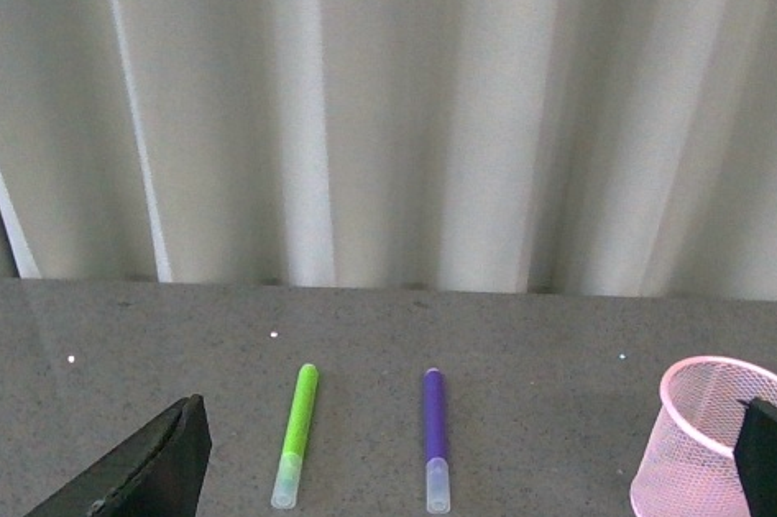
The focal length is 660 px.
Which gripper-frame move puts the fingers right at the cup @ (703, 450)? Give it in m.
0.156 metres to the right, 0.190 metres down, 0.189 metres forward

